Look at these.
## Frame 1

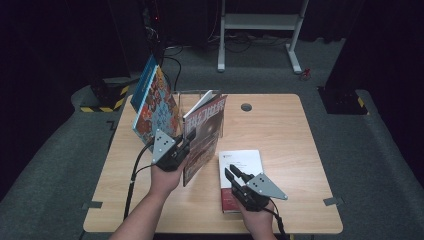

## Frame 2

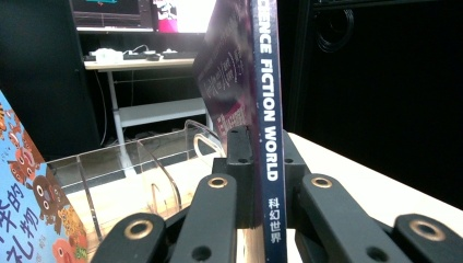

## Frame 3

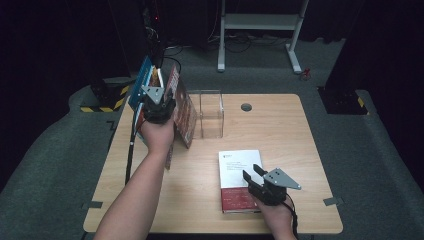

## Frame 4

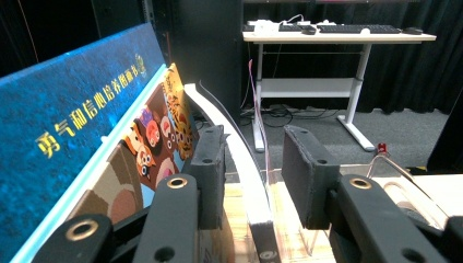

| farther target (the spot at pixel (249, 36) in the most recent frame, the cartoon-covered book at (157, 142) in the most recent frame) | the spot at pixel (249, 36) in the most recent frame |
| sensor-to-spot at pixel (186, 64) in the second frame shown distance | 1.493 m |
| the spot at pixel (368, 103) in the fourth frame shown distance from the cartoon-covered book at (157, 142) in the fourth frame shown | 2.337 m |
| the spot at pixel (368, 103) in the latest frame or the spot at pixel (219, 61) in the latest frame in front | the spot at pixel (219, 61) in the latest frame |
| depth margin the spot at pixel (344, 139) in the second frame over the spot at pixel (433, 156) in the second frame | 0.400 m |
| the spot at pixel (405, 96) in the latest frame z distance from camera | 2.080 m |
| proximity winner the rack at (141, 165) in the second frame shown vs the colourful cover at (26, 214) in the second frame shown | the colourful cover |
